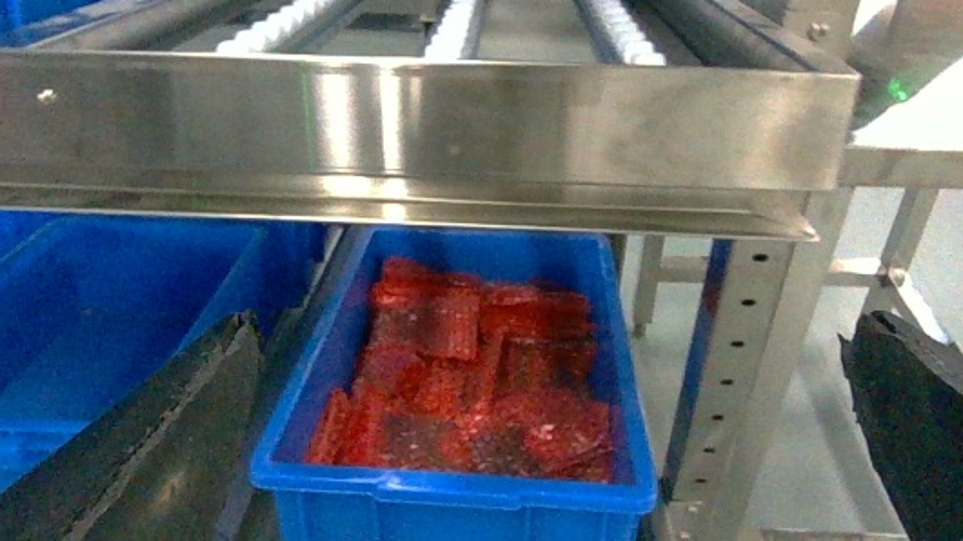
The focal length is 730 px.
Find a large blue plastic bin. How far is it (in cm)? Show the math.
Position in the image: (402, 529)
Edge pixels: (277, 408), (640, 408)
Size in pixels = 640 - 277 = 363 px
Real size: about 34.8 cm
Distance = focal length * real size / size in pixels = 730 * 34.8 / 363 = 70.0 cm
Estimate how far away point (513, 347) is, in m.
0.94
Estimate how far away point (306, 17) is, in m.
0.66
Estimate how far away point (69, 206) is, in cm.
43.0
